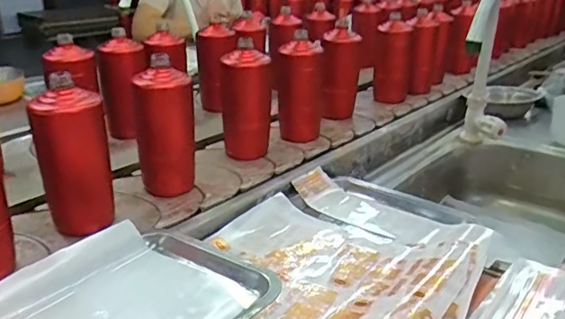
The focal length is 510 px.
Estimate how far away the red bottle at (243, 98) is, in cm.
84.8
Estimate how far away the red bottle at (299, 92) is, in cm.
91.0
